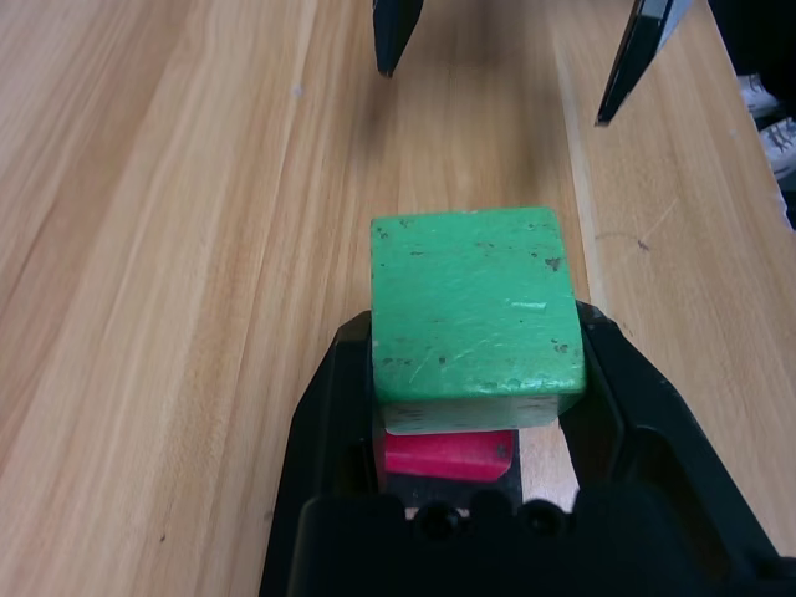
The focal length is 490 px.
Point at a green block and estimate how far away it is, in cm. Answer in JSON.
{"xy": [479, 345], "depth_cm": 10.0}
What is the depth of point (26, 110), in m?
0.254
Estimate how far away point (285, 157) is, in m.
0.238
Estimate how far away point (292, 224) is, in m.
0.220
